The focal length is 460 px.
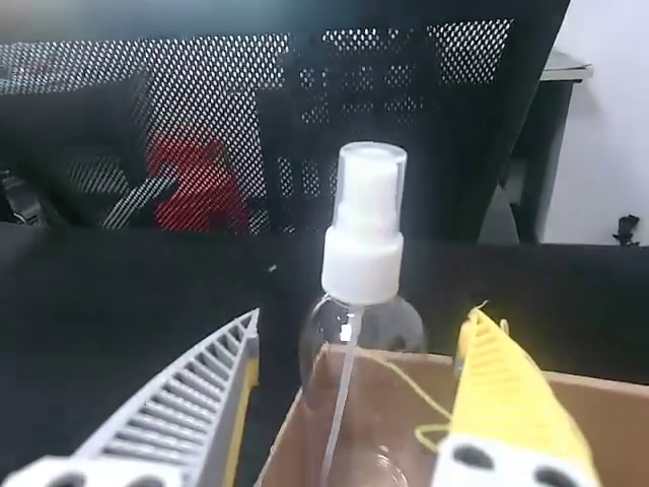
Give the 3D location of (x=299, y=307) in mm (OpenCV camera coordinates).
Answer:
(-10, 51, 335)

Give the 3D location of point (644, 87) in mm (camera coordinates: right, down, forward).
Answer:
(873, -393, 1210)

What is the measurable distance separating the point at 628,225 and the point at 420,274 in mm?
1282

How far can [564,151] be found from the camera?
4.427ft

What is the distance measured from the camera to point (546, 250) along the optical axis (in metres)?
0.389

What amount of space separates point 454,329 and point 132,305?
0.232 metres

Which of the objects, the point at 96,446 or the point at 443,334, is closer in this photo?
the point at 96,446

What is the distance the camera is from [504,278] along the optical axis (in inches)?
13.98

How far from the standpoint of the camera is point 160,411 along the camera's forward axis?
0.288 ft

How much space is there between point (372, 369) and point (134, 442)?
75mm

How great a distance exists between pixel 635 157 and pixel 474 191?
1186 mm

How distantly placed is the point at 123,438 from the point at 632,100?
4.956 feet

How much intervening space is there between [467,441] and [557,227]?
5.094 feet

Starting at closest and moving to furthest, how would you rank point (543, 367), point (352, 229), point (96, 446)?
point (96, 446) < point (352, 229) < point (543, 367)

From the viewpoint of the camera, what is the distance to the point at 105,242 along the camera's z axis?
44.5 centimetres

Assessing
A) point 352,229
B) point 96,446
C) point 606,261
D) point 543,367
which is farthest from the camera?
point 606,261

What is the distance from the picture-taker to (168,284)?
0.371 meters

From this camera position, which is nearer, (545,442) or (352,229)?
(545,442)

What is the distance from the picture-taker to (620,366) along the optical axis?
0.272m

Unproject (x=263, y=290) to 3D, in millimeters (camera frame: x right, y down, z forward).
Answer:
(-39, 42, 358)

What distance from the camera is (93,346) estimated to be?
12.06 inches

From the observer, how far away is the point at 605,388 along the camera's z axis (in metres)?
0.166

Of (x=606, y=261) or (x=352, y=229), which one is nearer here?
(x=352, y=229)
